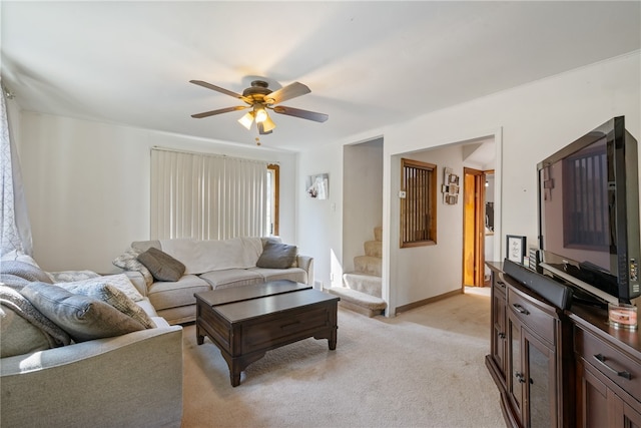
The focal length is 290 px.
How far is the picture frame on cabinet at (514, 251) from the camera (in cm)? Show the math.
Endpoints: (517, 235), (517, 263)
Physical size: about 21.3 cm
Size in the image = 263 - 235 = 28 px
Depth = focal length * physical size / size in the image = 290 * 21.3 / 28 = 220.6 cm
